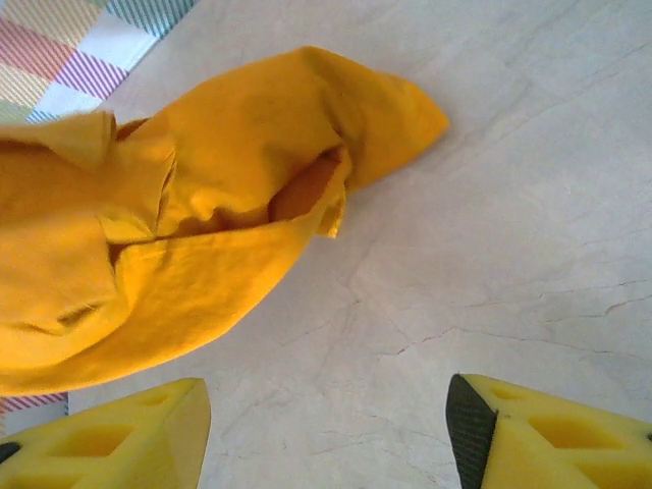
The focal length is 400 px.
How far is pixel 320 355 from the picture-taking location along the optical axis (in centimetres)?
35.3

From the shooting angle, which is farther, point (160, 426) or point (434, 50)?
point (434, 50)

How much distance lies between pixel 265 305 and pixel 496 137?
0.835ft

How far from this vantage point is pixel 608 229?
23.0 cm

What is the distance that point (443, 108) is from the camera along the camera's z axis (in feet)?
0.977

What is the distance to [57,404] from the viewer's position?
2.357 feet

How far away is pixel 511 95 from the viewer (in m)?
0.268

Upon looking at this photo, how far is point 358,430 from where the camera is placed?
0.324m

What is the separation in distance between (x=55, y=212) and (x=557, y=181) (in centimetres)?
27.6

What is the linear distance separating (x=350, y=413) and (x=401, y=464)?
0.177 feet

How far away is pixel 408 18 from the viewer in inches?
12.67

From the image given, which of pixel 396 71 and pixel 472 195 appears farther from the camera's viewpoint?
pixel 396 71

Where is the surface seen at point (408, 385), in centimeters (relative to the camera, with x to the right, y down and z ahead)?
(6.5, 10.5, 30.0)

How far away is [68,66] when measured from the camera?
1.935 ft

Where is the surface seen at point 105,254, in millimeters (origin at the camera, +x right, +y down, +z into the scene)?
(-99, 4, 182)

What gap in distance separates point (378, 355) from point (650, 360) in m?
0.170

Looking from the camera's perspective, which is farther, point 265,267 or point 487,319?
point 487,319

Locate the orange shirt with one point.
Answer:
[184, 225]
